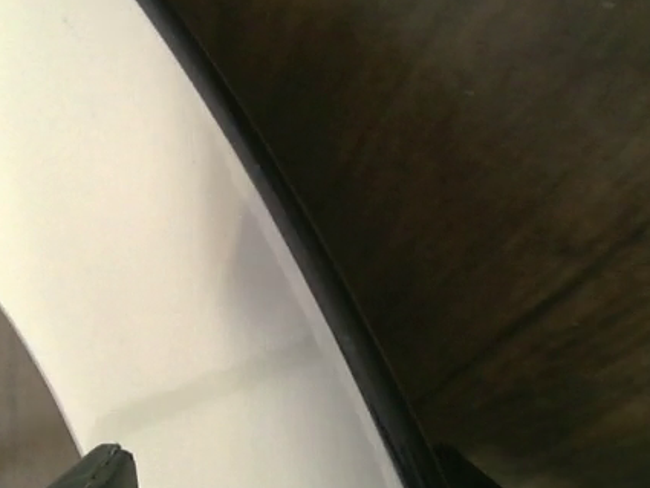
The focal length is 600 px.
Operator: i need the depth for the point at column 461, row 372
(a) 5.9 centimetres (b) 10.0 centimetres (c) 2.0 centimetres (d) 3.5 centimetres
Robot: b
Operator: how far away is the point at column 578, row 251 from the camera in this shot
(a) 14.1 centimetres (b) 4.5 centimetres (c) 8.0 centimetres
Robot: c
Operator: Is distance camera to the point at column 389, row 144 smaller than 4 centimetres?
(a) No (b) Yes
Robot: a
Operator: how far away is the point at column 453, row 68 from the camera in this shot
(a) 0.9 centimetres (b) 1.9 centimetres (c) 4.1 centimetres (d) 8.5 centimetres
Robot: d
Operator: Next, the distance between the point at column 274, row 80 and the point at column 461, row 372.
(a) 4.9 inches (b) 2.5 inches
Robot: b
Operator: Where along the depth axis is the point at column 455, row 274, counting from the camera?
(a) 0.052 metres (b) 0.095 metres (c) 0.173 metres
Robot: b
